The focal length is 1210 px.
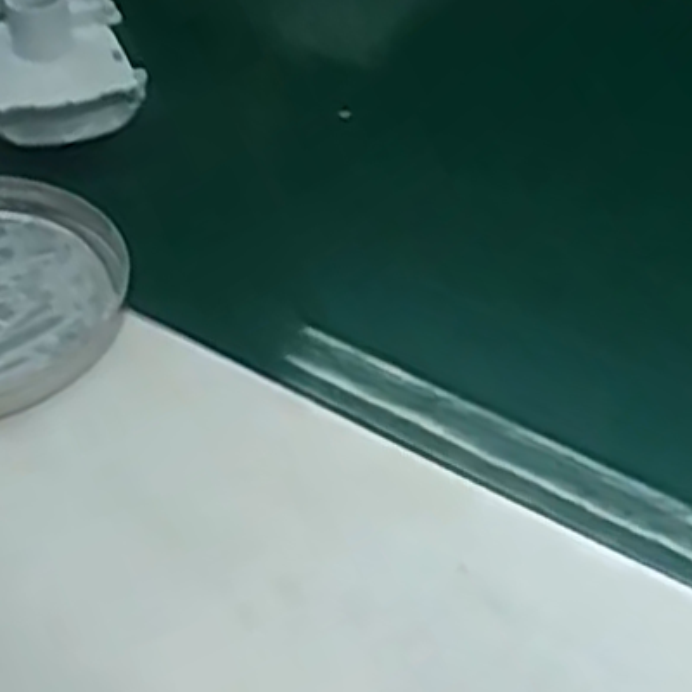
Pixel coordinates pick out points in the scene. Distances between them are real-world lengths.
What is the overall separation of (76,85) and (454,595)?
0.28 metres

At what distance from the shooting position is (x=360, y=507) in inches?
14.62

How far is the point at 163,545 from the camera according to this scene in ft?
1.17

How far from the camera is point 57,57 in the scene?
51.5 centimetres

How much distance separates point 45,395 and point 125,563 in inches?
3.16

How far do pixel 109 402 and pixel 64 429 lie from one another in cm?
1.8

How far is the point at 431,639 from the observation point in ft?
1.13

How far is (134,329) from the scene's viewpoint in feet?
1.41

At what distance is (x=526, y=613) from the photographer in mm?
349

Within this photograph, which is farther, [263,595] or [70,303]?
[70,303]

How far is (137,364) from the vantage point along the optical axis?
41.4 cm

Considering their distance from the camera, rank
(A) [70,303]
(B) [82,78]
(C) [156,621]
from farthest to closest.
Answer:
(B) [82,78] → (A) [70,303] → (C) [156,621]

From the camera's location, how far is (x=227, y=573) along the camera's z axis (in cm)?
35.0

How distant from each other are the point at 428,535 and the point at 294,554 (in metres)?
0.04

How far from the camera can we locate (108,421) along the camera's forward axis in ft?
1.28

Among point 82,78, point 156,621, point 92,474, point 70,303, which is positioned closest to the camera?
point 156,621

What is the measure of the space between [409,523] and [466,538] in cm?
1.8

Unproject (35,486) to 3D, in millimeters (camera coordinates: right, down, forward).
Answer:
(-96, 43, 370)

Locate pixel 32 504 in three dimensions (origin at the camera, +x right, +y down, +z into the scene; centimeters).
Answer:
(-9.5, 4.8, 36.4)

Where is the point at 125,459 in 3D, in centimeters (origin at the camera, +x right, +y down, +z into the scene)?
(-6.9, 3.6, 37.8)

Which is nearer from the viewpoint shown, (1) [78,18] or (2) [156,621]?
(2) [156,621]

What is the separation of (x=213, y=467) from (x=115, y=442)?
0.03 metres

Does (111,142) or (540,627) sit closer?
(540,627)
